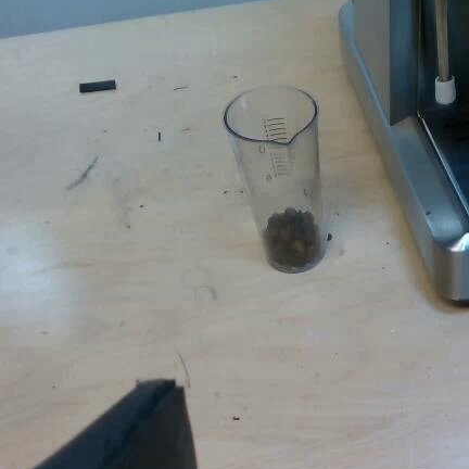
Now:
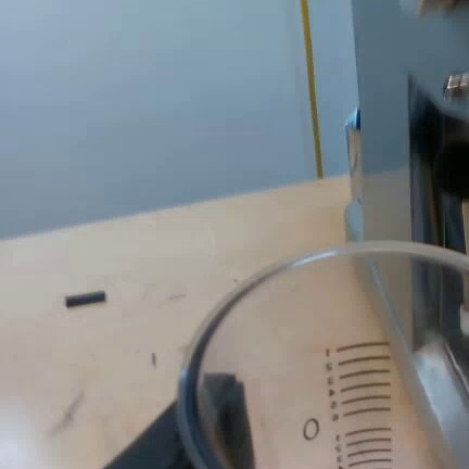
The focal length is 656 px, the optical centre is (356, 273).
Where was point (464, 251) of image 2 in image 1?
[434, 17]
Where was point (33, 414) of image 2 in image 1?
[53, 173]
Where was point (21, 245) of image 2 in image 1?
[37, 39]
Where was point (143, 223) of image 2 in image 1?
[151, 24]
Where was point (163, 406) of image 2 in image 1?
[169, 172]
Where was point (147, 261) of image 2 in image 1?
[153, 56]
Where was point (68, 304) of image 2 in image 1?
[82, 90]
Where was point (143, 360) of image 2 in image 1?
[150, 137]
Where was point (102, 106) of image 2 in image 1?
out of view
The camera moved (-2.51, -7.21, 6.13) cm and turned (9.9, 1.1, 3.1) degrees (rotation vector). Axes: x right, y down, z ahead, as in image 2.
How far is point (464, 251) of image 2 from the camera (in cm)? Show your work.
Same point in image 1: (434, 17)
Lens distortion: small
With the camera's turn undone = (434, 17) rotated by (-9.9, -1.1, -3.1) degrees = (407, 138)
Parallax in y = 138 - 251 = -113 px
Pixels from centre = 138 - 273 = -135 px
Depth = (focal length * move down - pixels from centre * move ahead) / parallax = (656 * (-7.21) - (-135) * 6.13) / (-113) = (-4729.76 - (-827.55)) / (-113) = -3902.21 / (-113) = 34.5 cm
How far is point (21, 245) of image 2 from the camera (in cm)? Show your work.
Same point in image 1: (37, 39)
Lens distortion: small
With the camera's turn undone = (37, 39) rotated by (-9.9, -1.1, -3.1) degrees = (26, 176)
Parallax in y = 176 - 245 = -69 px
Pixels from centre = 176 - 273 = -97 px
Depth = (focal length * move down - pixels from centre * move ahead) / parallax = (656 * (-7.21) - (-97) * 6.13) / (-69) = (-4729.76 - (-594.61)) / (-69) = -4135.15 / (-69) = 59.9 cm
